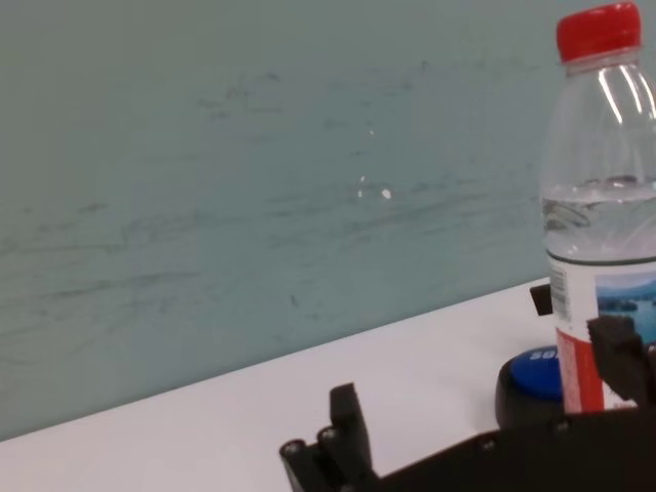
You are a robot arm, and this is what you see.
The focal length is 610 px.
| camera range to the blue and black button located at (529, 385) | 353 mm |
